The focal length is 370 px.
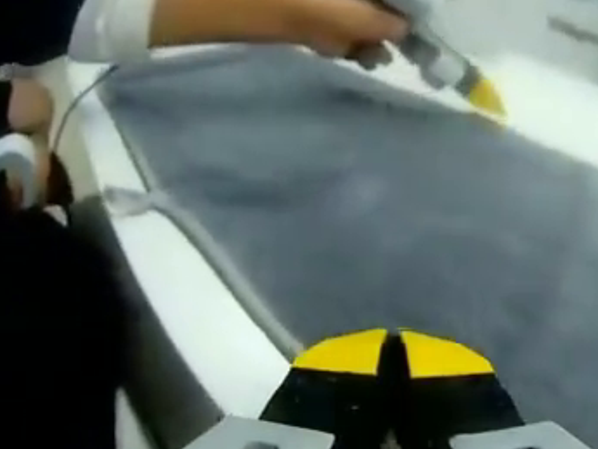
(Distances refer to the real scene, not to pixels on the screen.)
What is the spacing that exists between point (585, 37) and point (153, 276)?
2.874 meters

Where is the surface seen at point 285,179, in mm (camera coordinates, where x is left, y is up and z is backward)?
(9, 28, -234)

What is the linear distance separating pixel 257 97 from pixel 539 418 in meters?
0.353

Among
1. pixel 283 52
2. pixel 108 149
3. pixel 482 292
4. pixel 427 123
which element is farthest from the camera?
pixel 283 52

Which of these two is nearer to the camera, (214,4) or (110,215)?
(110,215)

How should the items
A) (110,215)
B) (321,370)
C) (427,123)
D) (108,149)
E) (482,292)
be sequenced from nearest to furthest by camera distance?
(321,370)
(482,292)
(110,215)
(108,149)
(427,123)

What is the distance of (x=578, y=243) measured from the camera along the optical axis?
0.181 metres

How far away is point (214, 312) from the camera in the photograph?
0.504 feet

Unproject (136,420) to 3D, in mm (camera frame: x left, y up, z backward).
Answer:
(63, -72, -111)

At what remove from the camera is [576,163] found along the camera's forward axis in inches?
10.70

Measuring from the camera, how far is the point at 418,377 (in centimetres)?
8.1

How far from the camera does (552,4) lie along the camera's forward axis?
5.950 ft

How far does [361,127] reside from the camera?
1.021ft

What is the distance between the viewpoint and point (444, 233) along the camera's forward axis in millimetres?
194

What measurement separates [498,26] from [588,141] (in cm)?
249.8

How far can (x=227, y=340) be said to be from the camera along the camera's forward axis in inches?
5.63

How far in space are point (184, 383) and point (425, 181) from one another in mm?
195

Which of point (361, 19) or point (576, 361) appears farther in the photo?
point (361, 19)

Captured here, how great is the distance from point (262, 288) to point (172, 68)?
39.2cm

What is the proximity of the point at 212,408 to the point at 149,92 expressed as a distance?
33.9 centimetres

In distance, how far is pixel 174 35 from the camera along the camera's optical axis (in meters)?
0.289

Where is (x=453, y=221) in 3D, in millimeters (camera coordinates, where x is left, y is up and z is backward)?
(-90, 1, -203)

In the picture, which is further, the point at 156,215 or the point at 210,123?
the point at 210,123
